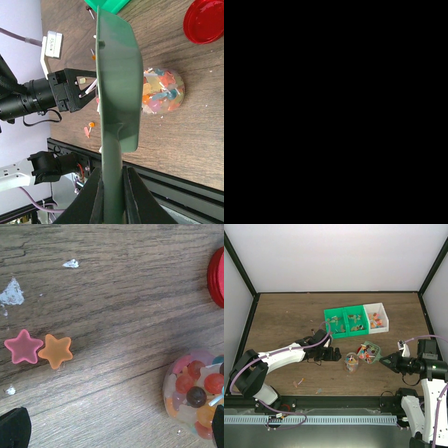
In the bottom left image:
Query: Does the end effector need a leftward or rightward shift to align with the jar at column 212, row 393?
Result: right
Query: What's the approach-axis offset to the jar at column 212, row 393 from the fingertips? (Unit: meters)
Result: 0.037
